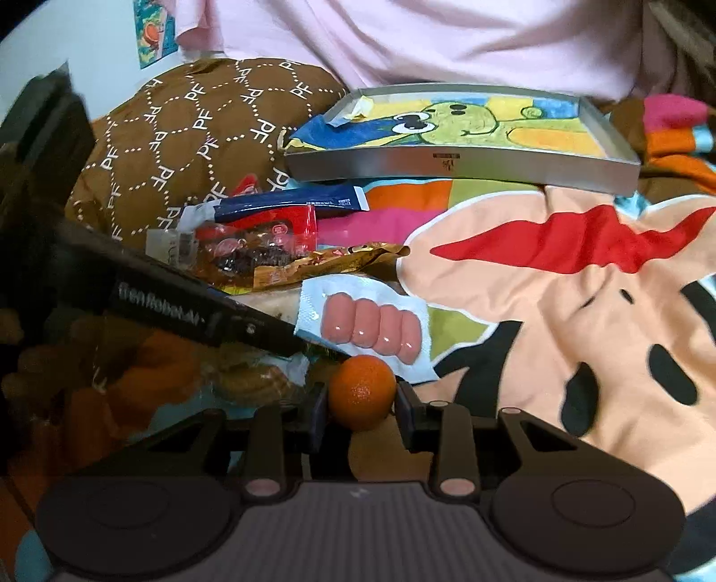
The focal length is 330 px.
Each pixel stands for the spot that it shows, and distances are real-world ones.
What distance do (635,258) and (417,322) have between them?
0.191 metres

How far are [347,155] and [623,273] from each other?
0.262 meters

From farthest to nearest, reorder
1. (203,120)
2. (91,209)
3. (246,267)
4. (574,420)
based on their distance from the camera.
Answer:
(203,120) > (91,209) > (246,267) > (574,420)

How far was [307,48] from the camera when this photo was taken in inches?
16.95

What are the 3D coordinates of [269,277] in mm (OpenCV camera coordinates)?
(-60, -23, 212)

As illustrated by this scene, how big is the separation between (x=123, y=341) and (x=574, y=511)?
0.286 metres

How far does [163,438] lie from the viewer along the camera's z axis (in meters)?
0.071

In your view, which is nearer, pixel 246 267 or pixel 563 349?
pixel 563 349

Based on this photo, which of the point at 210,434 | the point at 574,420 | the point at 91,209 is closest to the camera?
the point at 210,434

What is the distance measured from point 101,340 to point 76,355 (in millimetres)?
30

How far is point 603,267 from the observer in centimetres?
19.8

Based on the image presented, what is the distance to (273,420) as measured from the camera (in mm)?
86

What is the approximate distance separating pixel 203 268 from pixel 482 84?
0.454 metres

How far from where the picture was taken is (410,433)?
0.100 metres

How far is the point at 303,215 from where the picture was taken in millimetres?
275

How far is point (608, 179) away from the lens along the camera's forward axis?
0.212 m

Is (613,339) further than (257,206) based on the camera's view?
No

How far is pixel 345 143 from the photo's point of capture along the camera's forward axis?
1.237ft

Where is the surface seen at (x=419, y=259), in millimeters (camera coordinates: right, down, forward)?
(47, -42, 259)

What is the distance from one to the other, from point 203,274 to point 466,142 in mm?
307

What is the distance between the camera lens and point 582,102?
0.318m

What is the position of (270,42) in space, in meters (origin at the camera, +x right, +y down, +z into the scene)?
(-0.163, -0.488, 0.435)

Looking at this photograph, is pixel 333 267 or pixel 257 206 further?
pixel 257 206
